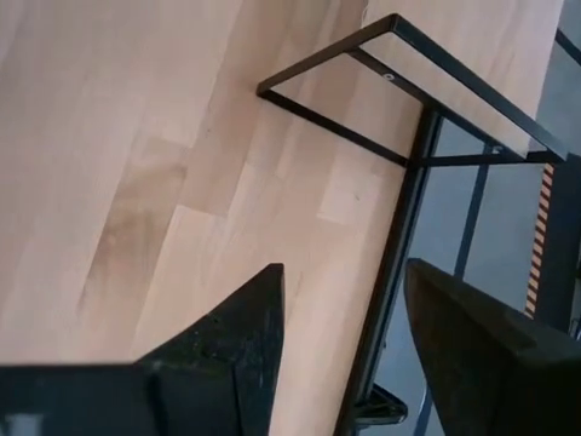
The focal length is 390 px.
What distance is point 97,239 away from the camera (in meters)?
0.31

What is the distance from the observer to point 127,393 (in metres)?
0.04

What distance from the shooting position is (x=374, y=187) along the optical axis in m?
0.44

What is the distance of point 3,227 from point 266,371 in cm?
28.6

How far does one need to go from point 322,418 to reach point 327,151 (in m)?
0.29

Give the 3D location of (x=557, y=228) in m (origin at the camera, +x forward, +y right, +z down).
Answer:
(2.168, 1.517, 0.059)

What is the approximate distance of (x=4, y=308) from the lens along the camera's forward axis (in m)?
0.29

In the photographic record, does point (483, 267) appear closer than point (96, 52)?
No

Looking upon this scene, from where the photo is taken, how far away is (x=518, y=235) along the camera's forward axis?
201.1 cm

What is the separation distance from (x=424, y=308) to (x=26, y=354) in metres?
0.32

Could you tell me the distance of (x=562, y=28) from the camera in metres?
2.06

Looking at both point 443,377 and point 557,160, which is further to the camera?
point 557,160

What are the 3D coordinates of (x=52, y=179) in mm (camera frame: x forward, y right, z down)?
(296, -176, -28)

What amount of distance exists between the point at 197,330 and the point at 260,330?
0.01 meters

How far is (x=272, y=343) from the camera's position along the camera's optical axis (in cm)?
8.5

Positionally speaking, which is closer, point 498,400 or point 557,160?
point 498,400

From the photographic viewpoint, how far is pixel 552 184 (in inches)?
83.17
